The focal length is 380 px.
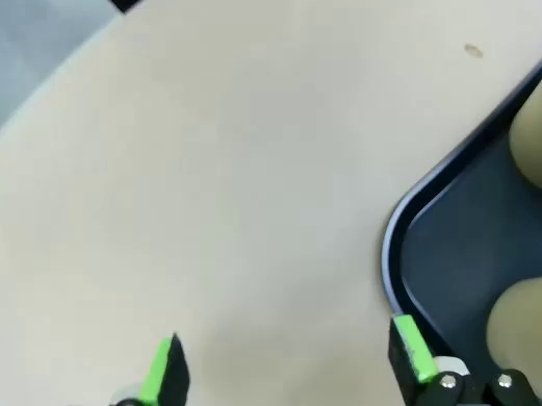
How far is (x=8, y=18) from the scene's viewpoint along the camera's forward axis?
4.305ft

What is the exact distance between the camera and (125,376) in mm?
250

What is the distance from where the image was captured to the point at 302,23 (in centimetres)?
27.4

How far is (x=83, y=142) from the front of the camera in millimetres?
290

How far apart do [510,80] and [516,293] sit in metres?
0.156

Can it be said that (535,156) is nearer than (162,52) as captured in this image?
Yes

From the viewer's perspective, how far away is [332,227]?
244 mm

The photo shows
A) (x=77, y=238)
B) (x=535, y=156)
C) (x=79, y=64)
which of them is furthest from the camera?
(x=79, y=64)

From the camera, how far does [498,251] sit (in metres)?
0.219

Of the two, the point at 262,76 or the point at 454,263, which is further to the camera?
the point at 262,76

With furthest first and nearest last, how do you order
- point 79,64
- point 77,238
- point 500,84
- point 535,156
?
point 79,64 > point 77,238 > point 500,84 > point 535,156

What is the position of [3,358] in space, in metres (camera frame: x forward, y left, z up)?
(0.271, 0.248, -0.146)

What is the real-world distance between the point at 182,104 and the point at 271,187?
0.096m

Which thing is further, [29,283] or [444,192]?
[29,283]

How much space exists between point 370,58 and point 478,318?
196 millimetres

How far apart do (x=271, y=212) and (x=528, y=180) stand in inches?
7.24

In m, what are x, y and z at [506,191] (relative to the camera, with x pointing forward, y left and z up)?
(0.225, -0.160, 0.008)

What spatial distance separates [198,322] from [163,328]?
0.088 feet

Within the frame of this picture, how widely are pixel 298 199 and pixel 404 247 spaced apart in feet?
0.250

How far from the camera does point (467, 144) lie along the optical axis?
231mm

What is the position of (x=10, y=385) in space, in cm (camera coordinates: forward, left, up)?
(26.5, 24.1, -17.1)

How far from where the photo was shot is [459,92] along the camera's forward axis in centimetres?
24.3

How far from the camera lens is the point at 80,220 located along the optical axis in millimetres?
277
